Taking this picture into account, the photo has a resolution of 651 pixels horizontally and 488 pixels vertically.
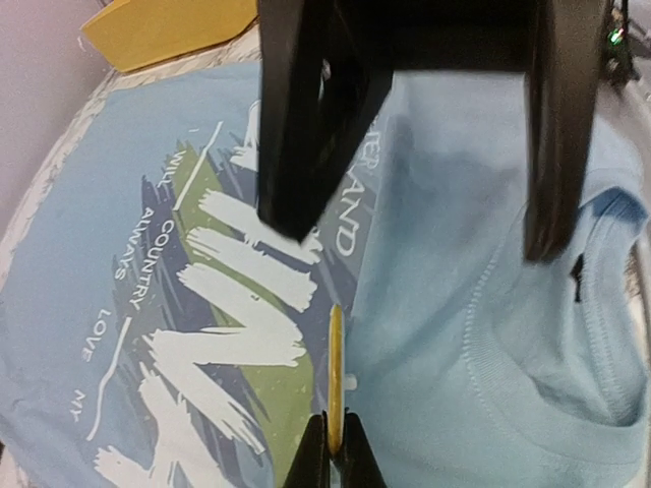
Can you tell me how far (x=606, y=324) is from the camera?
13.3 cm

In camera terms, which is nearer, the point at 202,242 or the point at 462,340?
the point at 462,340

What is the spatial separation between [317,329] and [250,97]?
235mm

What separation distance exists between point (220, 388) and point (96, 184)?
28.2 centimetres

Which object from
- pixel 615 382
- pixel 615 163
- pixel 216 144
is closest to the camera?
pixel 615 382

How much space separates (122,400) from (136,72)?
0.507m

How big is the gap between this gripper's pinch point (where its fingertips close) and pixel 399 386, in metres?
0.070

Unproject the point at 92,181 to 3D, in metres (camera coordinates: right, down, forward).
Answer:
(-0.271, -0.078, 0.317)

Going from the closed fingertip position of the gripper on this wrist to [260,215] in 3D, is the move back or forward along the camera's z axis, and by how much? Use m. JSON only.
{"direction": "back", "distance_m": 0.030}

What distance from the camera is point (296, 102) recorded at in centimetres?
6.2

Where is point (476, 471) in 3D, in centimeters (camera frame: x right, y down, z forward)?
(6.6, 10.1, 12.5)

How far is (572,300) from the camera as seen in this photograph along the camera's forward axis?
0.144 metres

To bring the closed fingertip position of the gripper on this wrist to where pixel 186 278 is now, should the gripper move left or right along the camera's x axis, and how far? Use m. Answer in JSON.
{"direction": "left", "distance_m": 0.099}

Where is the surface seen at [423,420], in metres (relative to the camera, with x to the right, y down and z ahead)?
(0.043, 0.079, 0.144)

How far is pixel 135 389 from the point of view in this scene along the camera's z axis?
18.6cm

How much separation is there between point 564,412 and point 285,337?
149 mm

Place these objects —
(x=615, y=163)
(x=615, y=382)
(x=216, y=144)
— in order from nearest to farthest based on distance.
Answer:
(x=615, y=382) < (x=615, y=163) < (x=216, y=144)

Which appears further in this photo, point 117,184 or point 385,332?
point 117,184

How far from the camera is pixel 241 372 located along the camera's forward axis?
17.7cm

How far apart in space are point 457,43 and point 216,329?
0.615 feet

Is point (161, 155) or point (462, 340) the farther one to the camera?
point (161, 155)

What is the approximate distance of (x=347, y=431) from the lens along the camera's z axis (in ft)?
0.259

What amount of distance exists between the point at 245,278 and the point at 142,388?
101 mm

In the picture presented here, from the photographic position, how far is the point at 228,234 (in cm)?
22.5

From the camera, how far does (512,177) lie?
0.616 feet

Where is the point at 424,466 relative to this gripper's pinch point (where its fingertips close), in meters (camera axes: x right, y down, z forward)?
(0.042, 0.046, 0.040)

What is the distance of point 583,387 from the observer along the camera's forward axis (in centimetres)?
12.5
